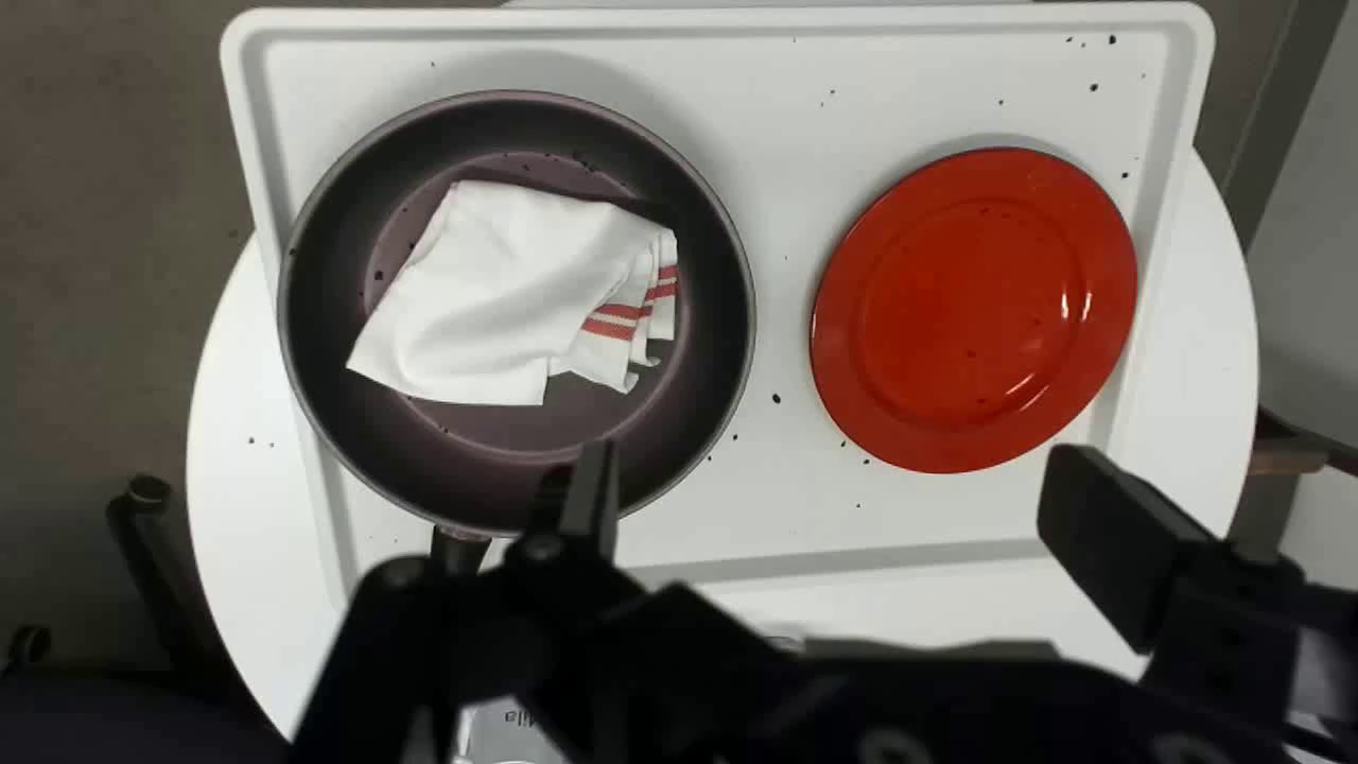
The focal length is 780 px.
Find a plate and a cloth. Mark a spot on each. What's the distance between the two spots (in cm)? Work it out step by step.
Plate: at (971, 330), depth ≈ 61.2 cm
Cloth: at (499, 298), depth ≈ 53.9 cm
Gap across the image ≈ 35.4 cm
Depth gap = 61.2 - 53.9 = 7.3 cm
Distance = √(gap across the image² + depth gap²) = √(35.4² + 7.3²) = 36.1 cm
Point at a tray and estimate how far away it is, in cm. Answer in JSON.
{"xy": [786, 160], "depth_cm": 55.2}
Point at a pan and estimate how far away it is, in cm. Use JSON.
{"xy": [508, 433], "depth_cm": 59.5}
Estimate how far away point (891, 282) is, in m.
0.590
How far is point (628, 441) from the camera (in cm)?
60.4
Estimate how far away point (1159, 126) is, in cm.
56.9
